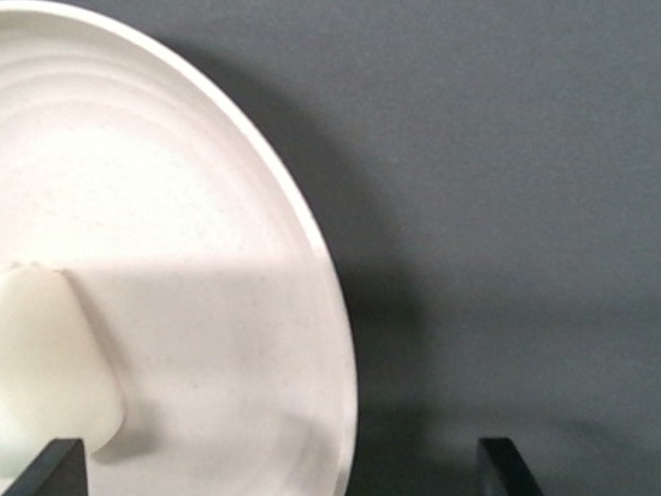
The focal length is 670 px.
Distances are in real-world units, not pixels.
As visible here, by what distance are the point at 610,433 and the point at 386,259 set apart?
7.4cm

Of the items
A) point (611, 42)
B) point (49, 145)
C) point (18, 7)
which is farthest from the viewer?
point (49, 145)

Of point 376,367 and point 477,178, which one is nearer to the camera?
point 477,178

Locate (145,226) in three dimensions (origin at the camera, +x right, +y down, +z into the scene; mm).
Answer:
(-56, -7, 200)

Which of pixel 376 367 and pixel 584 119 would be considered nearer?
pixel 584 119

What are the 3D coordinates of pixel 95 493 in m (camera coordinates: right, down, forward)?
(-0.081, 0.084, 0.228)

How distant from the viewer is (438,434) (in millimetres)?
194

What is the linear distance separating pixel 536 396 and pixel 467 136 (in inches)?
2.84

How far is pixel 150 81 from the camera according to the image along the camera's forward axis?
18.2cm

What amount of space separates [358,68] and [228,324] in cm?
8.3

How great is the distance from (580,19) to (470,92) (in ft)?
0.099

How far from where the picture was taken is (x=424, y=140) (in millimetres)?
175

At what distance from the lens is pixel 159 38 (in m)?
0.193

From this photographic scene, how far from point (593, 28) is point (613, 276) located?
6.1cm

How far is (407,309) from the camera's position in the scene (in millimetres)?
188

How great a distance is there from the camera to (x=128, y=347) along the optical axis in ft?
0.697

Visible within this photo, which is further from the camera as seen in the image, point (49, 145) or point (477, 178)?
point (49, 145)

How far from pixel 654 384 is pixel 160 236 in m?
0.141

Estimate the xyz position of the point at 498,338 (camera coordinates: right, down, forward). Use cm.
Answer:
(4.5, 2.4, 18.2)

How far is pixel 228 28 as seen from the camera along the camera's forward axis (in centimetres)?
18.5

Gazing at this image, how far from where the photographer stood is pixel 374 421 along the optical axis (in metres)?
0.200

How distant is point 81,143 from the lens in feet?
0.655

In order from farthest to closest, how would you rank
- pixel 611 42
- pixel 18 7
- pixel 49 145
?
pixel 49 145 → pixel 18 7 → pixel 611 42
